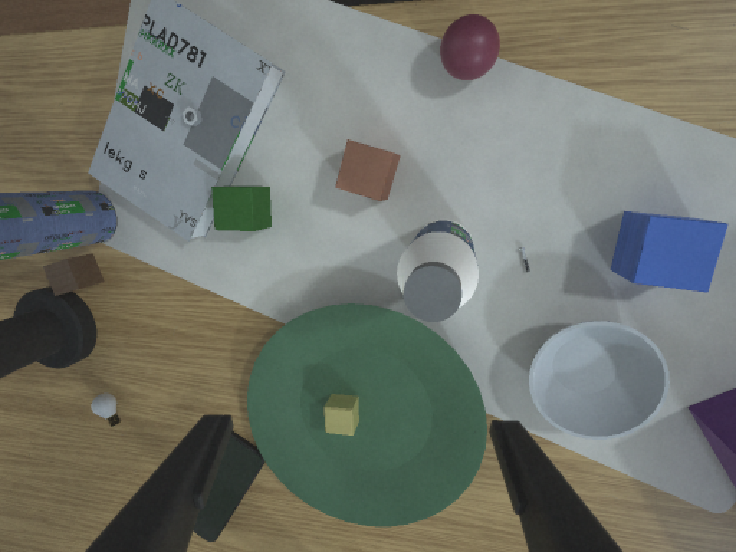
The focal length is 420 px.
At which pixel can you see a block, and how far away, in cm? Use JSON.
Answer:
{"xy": [341, 414], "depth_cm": 38.7}

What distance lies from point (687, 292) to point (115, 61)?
1.757ft

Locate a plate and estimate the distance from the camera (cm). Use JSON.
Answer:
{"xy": [396, 427], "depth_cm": 40.8}

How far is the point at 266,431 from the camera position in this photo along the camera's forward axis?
0.42 m

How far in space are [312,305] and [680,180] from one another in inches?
12.50

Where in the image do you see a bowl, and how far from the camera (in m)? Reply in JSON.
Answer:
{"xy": [598, 380], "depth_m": 0.358}

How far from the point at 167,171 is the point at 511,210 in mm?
300

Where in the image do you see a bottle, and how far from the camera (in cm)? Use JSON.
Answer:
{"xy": [437, 279], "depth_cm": 21.5}

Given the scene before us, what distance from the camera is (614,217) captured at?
332 millimetres

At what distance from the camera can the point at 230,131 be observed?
354 mm

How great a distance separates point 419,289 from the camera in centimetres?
21.8

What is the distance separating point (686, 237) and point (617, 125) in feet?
0.32

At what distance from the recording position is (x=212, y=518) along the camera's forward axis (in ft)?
1.57

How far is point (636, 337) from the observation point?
12.69 inches

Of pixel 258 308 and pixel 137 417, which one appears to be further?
pixel 137 417

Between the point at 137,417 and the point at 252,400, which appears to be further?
the point at 137,417

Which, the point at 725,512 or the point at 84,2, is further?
the point at 84,2

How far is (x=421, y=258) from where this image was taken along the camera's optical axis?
9.42 inches

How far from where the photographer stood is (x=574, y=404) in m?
0.36

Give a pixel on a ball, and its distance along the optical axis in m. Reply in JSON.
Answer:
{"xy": [469, 48], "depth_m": 0.290}

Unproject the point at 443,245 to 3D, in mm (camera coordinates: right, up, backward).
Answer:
(44, 18, -246)

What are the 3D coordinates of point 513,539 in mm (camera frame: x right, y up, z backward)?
(143, -259, -413)

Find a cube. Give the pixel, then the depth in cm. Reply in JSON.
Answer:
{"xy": [367, 171], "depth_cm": 32.7}
